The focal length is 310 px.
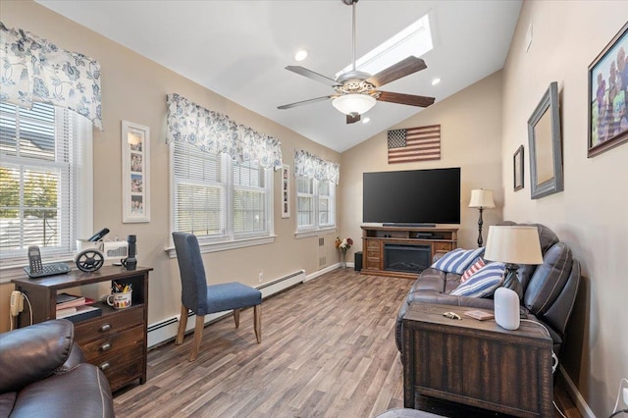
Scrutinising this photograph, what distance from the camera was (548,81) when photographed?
259 cm

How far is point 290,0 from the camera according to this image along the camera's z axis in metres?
2.62

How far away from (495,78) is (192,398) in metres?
6.35

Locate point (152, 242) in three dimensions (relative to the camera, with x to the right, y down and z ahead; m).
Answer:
(-1.43, 0.30, 2.79)

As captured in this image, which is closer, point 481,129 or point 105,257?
point 105,257

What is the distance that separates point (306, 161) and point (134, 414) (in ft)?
13.5

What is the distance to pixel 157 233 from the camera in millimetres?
2836

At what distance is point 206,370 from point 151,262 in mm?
1050

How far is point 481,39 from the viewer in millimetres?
4191

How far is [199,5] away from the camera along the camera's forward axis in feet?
7.86

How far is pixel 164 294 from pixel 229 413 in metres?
1.39

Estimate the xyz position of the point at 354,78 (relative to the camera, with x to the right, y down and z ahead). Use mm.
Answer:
(307, -979, 2365)

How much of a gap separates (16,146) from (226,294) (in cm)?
176

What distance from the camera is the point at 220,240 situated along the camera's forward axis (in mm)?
3578

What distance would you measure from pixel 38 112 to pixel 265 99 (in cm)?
230

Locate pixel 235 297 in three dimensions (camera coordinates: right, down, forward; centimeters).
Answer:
(-68, 77, 271)

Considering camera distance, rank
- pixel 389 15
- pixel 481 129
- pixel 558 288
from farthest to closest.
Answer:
pixel 481 129 → pixel 389 15 → pixel 558 288

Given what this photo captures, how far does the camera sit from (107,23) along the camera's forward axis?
231cm

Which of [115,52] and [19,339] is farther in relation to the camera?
[115,52]

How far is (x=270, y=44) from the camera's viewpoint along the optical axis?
301cm

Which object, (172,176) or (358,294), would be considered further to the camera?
(358,294)

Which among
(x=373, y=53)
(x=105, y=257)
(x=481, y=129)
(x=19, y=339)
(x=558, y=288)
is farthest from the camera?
(x=481, y=129)

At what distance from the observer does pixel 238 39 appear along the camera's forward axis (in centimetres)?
284
